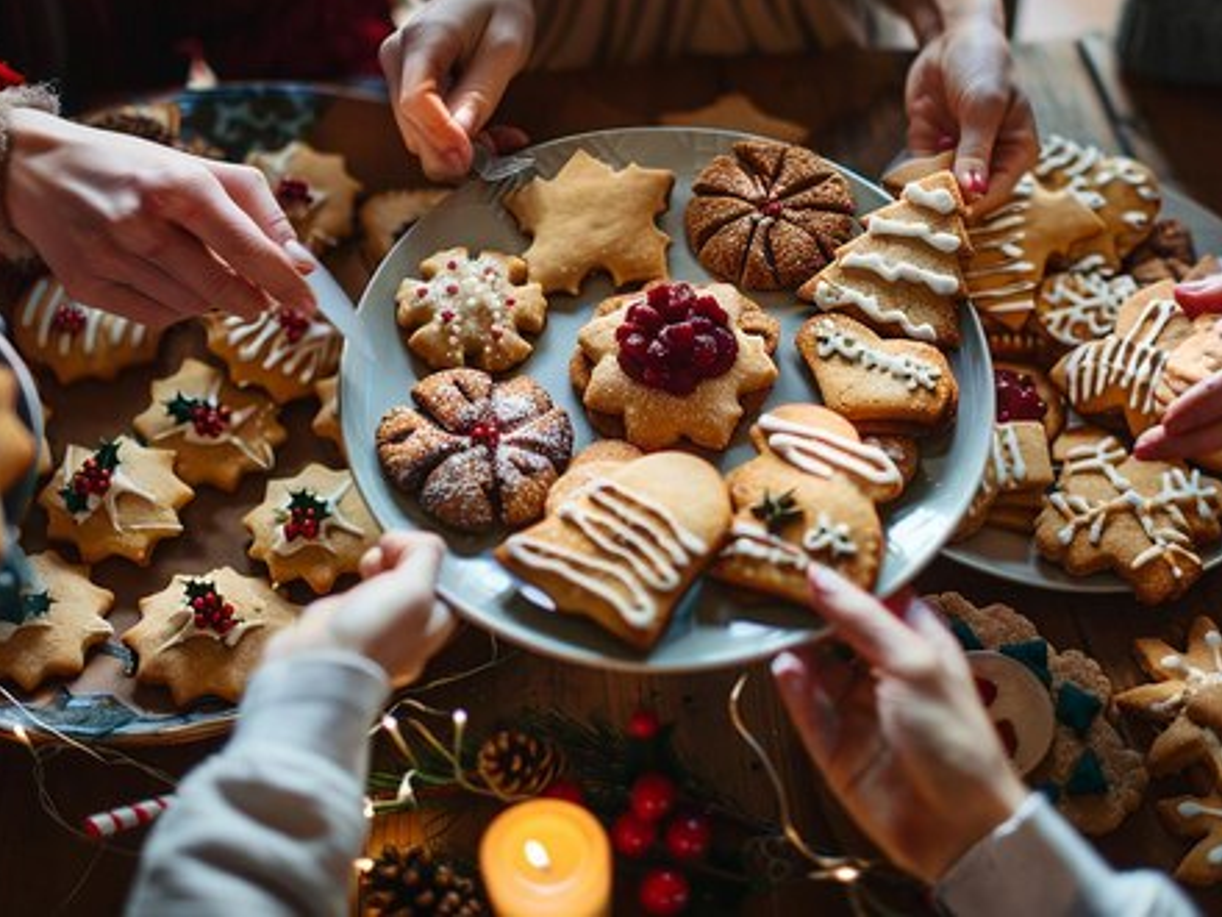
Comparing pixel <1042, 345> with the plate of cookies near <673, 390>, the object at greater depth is pixel <1042, 345>.
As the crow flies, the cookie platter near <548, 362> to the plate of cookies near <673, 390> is 3.1in.
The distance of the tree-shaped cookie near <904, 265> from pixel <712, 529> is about 6.6in.
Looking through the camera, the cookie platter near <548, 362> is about 35.4in away.
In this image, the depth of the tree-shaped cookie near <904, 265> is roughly 34.9in.
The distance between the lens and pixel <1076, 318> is 38.1in.
